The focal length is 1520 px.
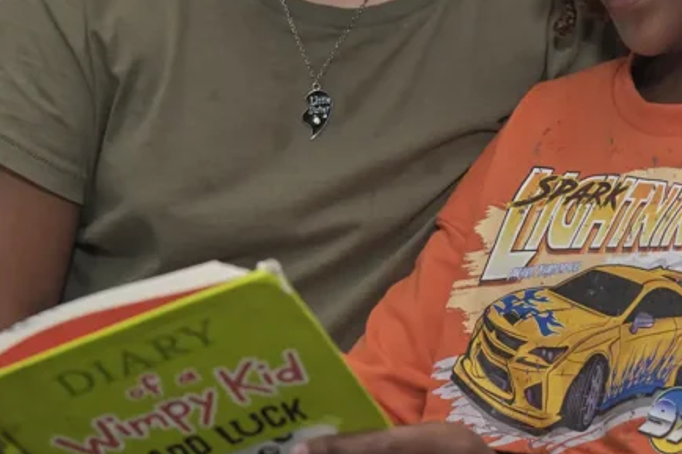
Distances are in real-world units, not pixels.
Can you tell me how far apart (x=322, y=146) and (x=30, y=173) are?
0.23 m

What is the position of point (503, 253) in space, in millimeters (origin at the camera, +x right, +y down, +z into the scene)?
(117, 19, 1090)

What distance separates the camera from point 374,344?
115cm

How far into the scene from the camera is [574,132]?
1.12 metres

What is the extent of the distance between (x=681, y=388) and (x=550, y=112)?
0.28 m

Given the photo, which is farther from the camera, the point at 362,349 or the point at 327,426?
the point at 362,349

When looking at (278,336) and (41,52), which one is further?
(41,52)

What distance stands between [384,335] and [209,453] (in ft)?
1.13

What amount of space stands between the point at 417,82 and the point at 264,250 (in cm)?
18

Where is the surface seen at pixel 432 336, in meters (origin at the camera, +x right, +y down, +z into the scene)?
(0.07, 0.08, 1.14)

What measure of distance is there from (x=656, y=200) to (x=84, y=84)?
1.58ft

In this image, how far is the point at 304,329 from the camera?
2.45 ft

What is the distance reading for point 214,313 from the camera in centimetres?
73

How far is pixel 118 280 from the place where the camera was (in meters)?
1.30

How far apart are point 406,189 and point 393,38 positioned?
0.12 m

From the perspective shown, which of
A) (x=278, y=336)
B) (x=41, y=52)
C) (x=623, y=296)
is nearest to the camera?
(x=278, y=336)

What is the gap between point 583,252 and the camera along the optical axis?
3.40 ft

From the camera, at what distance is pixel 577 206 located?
106 centimetres

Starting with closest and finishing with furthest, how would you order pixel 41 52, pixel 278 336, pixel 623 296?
pixel 278 336 < pixel 623 296 < pixel 41 52

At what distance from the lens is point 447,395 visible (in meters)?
1.07

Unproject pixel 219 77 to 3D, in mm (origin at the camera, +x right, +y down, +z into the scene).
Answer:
(-98, -121, 1233)

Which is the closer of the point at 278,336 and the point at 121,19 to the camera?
the point at 278,336

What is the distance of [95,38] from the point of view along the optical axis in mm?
1230
